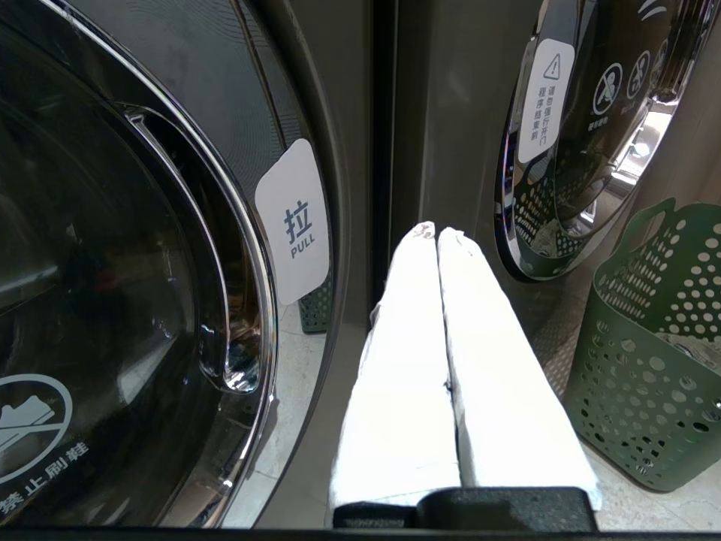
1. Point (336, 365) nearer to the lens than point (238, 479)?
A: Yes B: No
B
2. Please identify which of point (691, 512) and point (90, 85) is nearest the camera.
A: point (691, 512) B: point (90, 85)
B
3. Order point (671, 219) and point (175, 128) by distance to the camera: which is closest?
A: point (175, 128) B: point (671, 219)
A
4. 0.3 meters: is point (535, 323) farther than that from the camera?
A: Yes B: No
A
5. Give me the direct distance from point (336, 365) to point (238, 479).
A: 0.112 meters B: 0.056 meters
A
